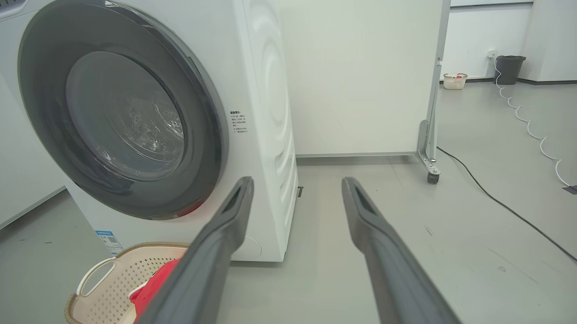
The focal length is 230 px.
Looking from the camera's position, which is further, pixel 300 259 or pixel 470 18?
pixel 470 18

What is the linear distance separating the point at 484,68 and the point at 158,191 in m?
2.98

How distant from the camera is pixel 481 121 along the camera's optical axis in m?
1.41

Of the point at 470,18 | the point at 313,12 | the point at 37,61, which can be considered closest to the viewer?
the point at 37,61

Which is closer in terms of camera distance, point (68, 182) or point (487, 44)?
point (68, 182)

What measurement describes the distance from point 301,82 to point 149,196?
0.68 meters

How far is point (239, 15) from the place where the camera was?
0.35m

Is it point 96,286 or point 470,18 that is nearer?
point 96,286

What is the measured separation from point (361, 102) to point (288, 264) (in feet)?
2.21

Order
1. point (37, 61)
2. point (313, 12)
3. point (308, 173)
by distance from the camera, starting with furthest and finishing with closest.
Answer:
point (308, 173) > point (313, 12) > point (37, 61)

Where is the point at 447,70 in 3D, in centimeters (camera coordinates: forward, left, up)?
(227.5, -162.1, 93.7)

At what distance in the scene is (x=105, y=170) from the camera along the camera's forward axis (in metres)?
0.52

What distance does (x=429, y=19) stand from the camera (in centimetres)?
73.6

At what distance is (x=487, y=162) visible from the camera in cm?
98.1

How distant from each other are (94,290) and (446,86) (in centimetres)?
282.3

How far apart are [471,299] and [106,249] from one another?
3.545ft

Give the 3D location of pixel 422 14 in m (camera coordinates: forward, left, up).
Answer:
(0.732, -0.443, 0.490)

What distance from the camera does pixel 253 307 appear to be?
1.738ft

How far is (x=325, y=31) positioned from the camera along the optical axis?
2.657 ft

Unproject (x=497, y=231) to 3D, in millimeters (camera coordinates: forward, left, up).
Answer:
(654, -621, -207)

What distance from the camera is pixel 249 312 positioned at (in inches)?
20.43

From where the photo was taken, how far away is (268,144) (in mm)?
506

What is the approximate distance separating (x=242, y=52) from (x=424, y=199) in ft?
2.61
